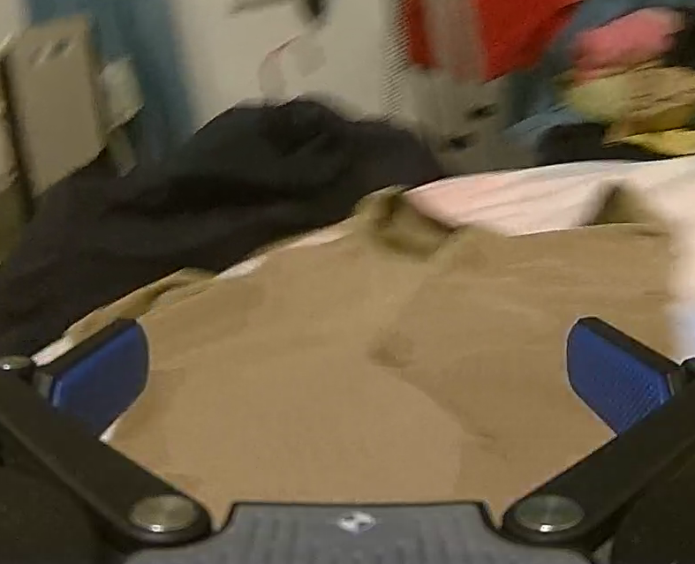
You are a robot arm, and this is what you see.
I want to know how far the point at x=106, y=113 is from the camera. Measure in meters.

1.508

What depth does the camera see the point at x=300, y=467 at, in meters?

0.377

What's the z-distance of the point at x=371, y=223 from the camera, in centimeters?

57.6

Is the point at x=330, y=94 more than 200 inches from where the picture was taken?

no

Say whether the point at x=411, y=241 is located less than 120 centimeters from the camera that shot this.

yes

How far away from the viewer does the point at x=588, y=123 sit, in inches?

49.9

